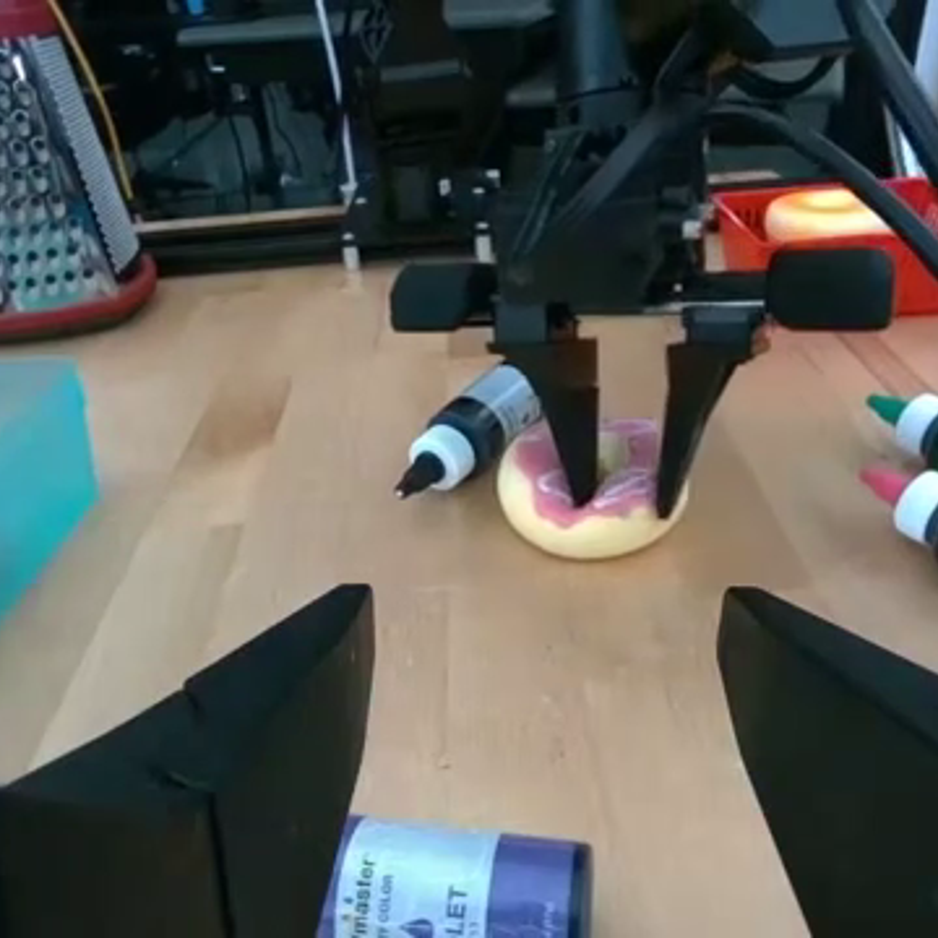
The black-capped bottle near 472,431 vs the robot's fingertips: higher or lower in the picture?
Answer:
Higher.
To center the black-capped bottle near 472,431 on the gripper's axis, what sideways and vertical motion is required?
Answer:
0.8 cm to the left; 5.9 cm down.
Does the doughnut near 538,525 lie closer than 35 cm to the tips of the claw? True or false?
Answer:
True.
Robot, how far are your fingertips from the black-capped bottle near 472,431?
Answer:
~28.9 cm.
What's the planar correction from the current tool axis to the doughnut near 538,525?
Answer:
1.9 cm to the right; 8.4 cm down.
